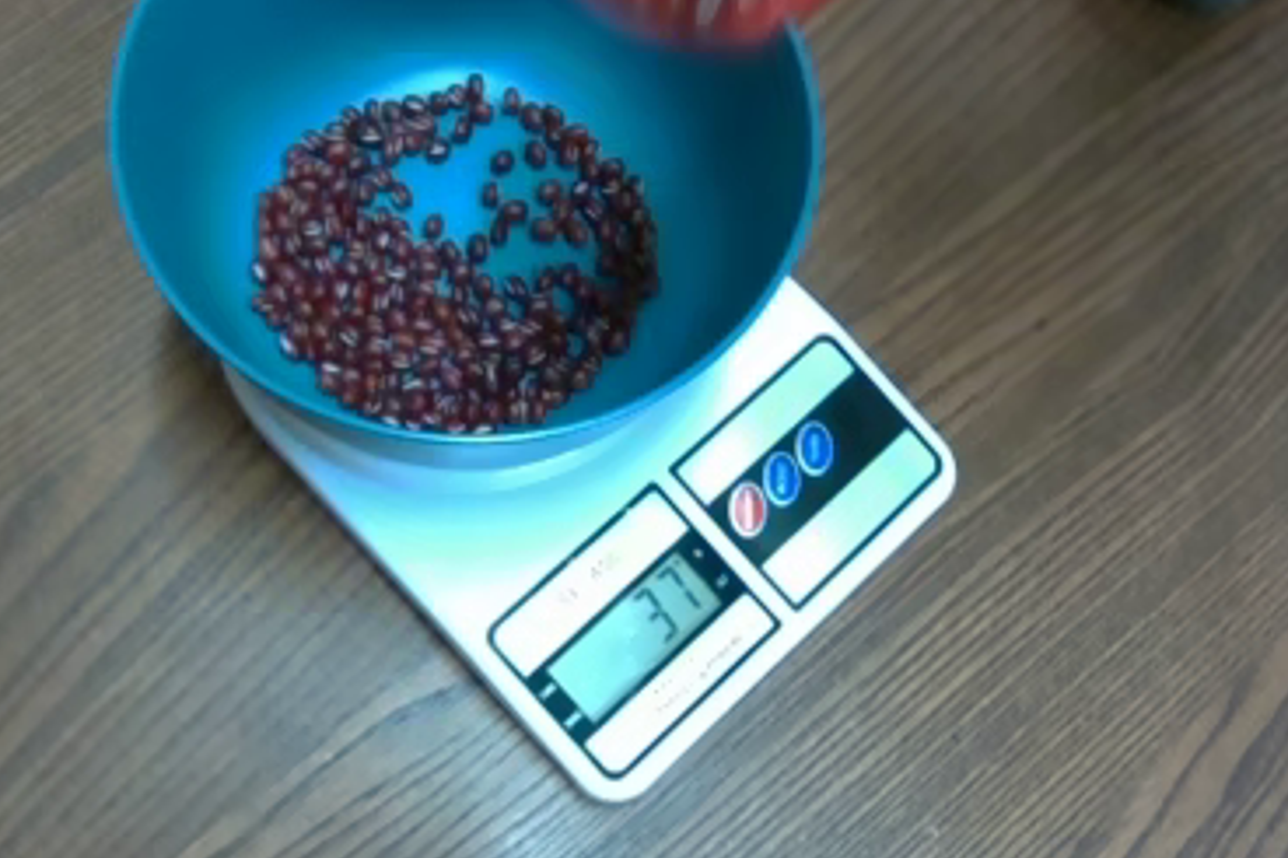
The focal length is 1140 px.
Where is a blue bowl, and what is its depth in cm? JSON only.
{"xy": [285, 29], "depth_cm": 30.7}
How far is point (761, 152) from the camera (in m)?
0.290
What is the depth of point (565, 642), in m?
0.318
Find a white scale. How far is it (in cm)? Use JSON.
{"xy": [624, 569], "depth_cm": 32.4}
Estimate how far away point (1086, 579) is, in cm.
35.1
